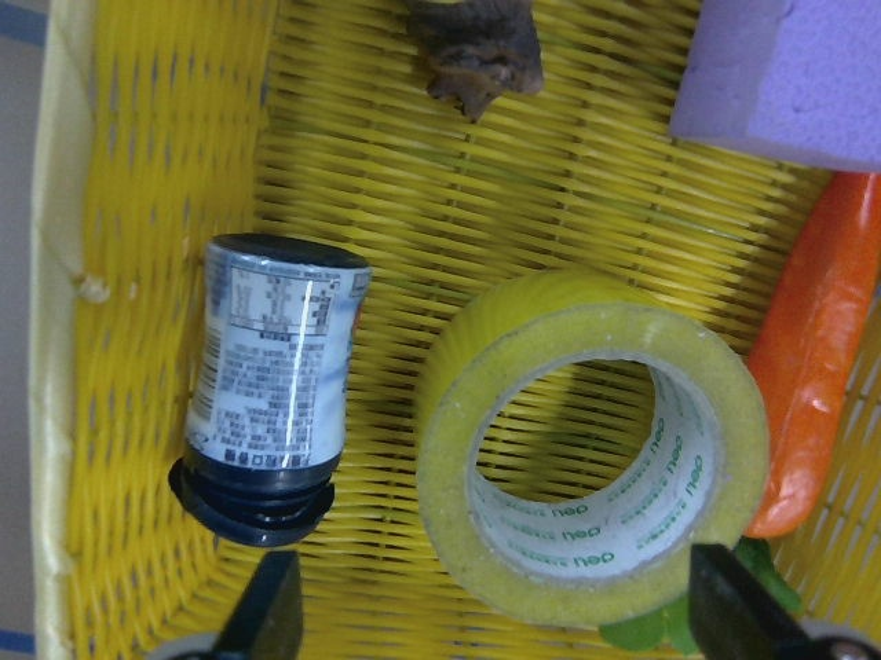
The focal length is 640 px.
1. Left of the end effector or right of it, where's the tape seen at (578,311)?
right
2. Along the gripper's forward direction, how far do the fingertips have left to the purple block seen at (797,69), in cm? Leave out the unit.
1.8
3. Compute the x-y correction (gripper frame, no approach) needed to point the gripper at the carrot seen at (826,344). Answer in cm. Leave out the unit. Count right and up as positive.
[12.0, 4.7]
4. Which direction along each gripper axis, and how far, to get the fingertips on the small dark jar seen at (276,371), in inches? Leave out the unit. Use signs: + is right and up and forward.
[-2.3, 1.8, 0.9]
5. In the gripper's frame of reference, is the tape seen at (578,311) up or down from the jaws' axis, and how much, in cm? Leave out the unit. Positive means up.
6.1
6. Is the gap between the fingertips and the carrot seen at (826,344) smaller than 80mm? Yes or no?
No.
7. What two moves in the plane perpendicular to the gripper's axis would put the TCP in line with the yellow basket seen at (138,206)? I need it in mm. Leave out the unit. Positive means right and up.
[-92, 89]
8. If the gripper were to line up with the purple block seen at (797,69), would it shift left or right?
right
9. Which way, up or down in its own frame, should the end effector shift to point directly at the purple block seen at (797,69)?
up
